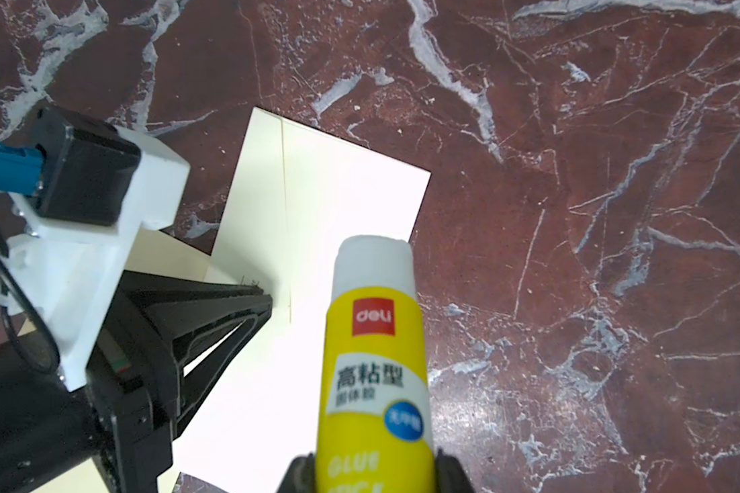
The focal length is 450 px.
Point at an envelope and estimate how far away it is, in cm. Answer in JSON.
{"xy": [317, 191], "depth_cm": 27.1}
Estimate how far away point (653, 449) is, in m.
0.26
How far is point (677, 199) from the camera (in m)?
0.25
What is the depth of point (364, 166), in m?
0.27
